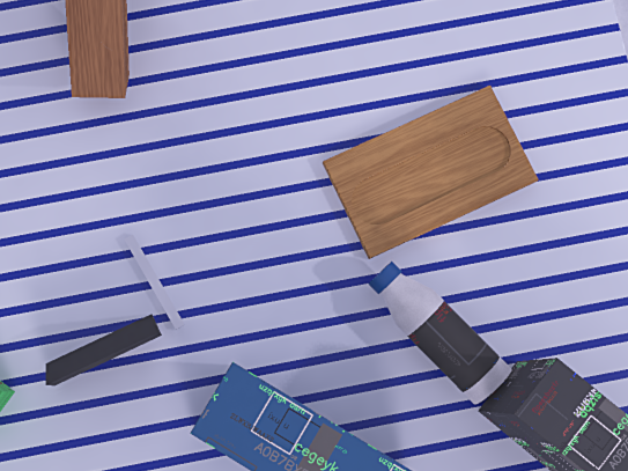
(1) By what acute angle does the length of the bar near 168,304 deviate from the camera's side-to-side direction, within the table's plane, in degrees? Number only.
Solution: 59
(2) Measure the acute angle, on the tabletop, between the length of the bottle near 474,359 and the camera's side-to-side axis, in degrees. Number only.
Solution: 45
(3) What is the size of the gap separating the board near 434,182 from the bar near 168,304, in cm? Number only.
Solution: 18.1
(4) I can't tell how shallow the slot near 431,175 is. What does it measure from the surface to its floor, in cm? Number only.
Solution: 0.4
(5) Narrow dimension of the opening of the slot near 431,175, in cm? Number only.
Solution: 4.5
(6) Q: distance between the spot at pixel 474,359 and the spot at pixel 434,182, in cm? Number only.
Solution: 17.2
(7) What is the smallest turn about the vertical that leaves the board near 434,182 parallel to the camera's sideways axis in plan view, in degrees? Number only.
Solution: 25
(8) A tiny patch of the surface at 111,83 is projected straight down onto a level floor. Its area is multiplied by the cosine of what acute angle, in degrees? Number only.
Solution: 43
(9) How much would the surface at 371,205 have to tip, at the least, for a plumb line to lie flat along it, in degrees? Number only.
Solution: 90
